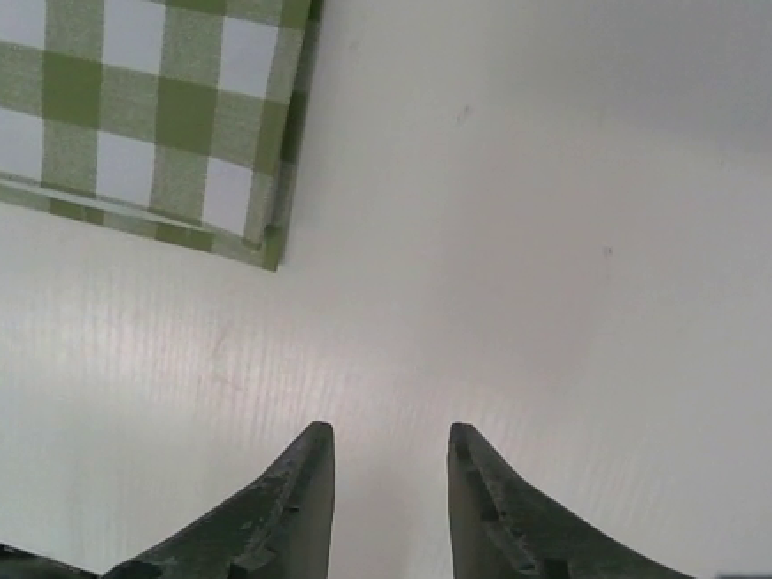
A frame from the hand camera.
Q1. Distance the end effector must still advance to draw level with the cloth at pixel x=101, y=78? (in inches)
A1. Something like 7 inches.

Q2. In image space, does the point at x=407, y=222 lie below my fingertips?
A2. No.

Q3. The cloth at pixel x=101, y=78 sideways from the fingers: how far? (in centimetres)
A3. For the cloth at pixel x=101, y=78: 11 centimetres left.

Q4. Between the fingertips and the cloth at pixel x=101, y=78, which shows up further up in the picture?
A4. The cloth at pixel x=101, y=78 is further up in the picture.

